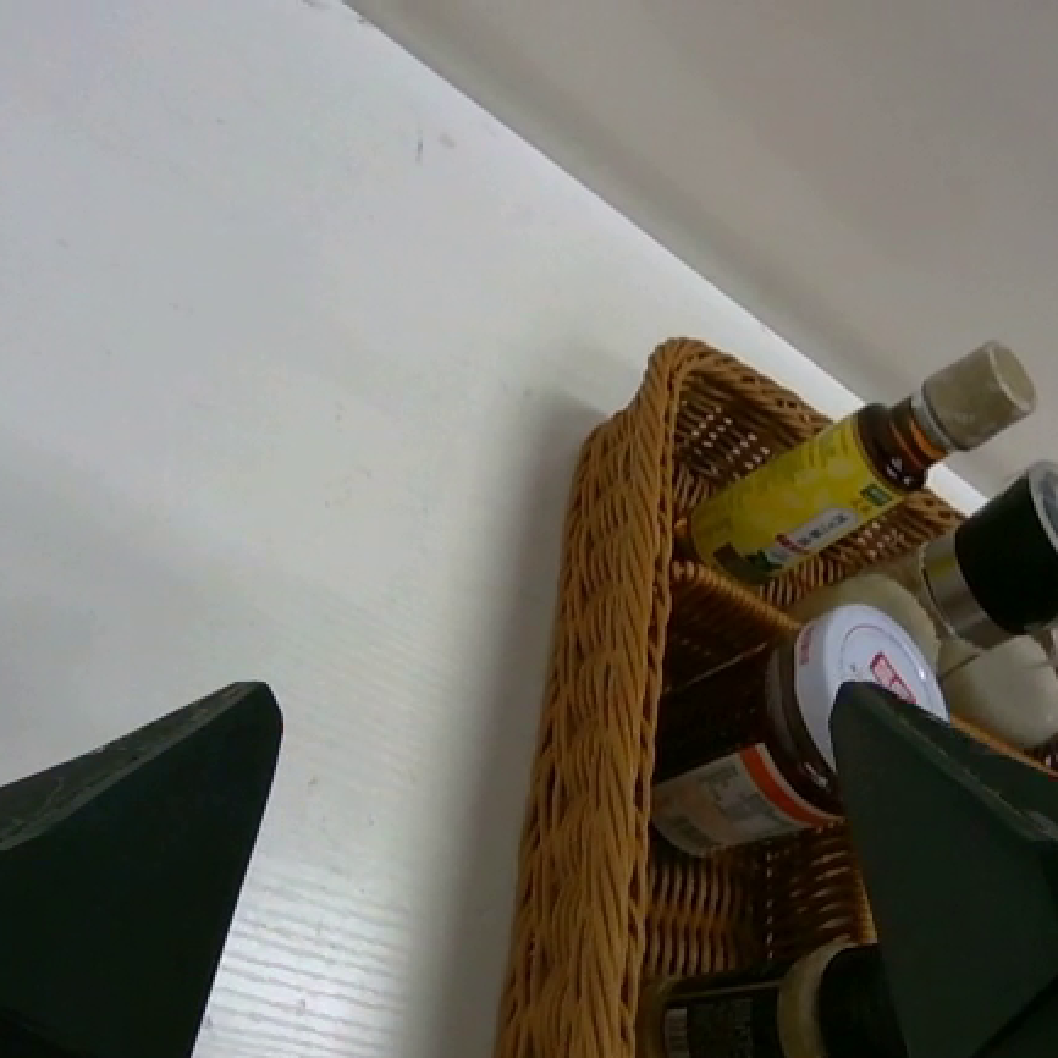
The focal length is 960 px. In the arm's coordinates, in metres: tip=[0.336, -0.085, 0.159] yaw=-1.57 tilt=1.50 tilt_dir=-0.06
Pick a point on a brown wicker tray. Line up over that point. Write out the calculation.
Brown wicker tray: at (616, 915)
Going straight down, the gripper lands at: (219, 919)
Error right in the image ≈ 0.082 m
Error up in the image ≈ 0.001 m
Image right, in the arm's axes = (cos(yaw), sin(yaw)) = (cos(-1.57), sin(-1.57)) = (0.001, -1.000)
Image up, in the arm's axes = (-sin(yaw), cos(yaw)) = (1.000, 0.001)
Move = error right · image right + error up · image up = 0.082 · (0.001, -1.000) + 0.001 · (1.000, 0.001) = (0.001, -0.082) m
New position = tip + move = (0.336, -0.085) + (0.001, -0.082) = (0.337, -0.167) m
Distance to move = √(0.001² + (-0.082)²) = 0.082 m
Lined up before moving (within 0.02 m)? 0.082 ≥ 0.02, so no
